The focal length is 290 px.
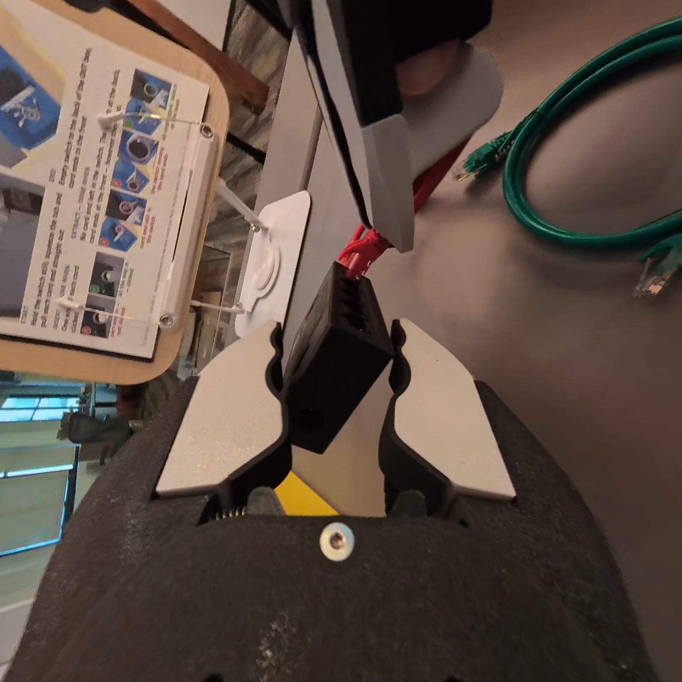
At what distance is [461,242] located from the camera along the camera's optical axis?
0.714 feet

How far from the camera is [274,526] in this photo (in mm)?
51

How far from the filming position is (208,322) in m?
2.913

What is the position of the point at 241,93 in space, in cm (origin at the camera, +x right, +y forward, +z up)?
(-83.9, 241.9, 209.4)

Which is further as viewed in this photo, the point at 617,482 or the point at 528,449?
the point at 617,482

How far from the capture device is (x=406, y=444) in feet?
0.231

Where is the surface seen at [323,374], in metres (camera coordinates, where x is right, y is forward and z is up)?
(-0.006, 0.094, -0.011)

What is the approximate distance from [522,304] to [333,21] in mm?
168

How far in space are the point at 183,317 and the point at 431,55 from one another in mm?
302

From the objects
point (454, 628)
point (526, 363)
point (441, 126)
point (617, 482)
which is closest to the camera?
point (454, 628)

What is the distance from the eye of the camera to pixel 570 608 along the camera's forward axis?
45mm

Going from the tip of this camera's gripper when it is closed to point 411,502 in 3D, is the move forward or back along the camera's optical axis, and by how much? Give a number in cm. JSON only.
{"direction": "back", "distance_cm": 8.6}

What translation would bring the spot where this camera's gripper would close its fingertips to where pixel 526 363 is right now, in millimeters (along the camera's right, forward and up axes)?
(114, 31, -23)

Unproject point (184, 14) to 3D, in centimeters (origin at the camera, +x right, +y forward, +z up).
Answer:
(-185.3, 339.6, 387.7)

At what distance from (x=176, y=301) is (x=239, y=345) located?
0.225 m

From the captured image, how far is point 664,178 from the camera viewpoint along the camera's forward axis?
0.469 ft

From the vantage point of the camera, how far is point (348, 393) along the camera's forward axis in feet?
0.321

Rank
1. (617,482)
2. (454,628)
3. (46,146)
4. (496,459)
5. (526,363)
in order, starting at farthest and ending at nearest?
(46,146), (526,363), (617,482), (496,459), (454,628)

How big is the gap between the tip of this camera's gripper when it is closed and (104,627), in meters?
0.119

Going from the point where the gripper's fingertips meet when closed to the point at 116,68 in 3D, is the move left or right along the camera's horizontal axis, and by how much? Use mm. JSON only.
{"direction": "left", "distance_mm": 208}

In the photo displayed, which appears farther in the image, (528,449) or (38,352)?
(38,352)

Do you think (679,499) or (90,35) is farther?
(90,35)

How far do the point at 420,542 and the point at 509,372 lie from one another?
16.2 cm

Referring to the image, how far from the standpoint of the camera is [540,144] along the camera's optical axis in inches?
7.38

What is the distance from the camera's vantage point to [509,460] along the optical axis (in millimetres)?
68

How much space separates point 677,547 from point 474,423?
0.136 metres

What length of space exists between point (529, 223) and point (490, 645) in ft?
0.642
